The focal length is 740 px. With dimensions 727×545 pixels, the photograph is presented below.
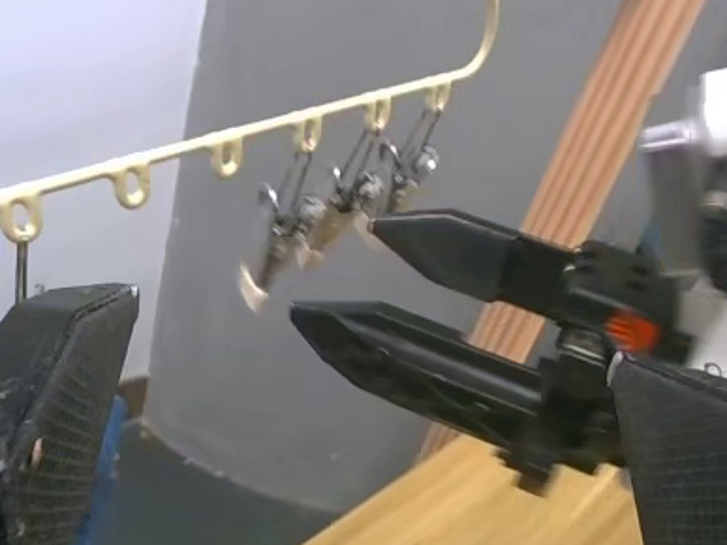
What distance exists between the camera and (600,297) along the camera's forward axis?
0.197 metres

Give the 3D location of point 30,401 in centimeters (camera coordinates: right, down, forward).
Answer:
(-3.1, 1.2, 6.6)

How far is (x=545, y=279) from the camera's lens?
8.54 inches

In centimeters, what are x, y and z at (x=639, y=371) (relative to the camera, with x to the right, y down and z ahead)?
(3.8, 1.3, 10.1)

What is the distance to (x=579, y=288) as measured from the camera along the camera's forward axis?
0.660 feet

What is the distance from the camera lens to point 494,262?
224 mm

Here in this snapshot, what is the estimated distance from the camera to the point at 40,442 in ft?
0.218

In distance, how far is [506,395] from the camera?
184 millimetres

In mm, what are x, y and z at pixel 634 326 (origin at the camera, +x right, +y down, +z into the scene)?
(69, 14, 191)

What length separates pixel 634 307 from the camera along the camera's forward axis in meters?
0.192

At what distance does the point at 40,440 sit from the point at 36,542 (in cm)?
1.0

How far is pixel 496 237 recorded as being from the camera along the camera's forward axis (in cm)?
22.3

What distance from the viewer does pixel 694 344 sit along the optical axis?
0.600 ft
